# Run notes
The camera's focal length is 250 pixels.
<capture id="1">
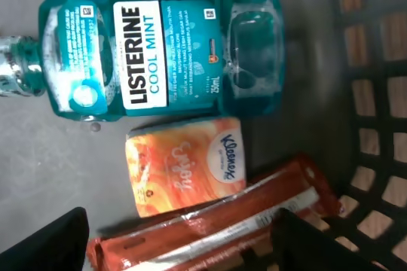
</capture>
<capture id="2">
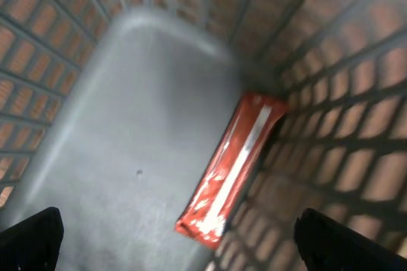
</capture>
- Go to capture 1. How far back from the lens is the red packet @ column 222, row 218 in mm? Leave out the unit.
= 162
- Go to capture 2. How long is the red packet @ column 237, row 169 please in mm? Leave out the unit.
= 175
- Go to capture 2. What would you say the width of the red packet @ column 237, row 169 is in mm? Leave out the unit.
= 44
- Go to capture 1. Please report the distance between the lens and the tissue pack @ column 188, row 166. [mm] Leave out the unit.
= 152
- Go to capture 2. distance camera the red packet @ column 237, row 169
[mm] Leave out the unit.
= 265
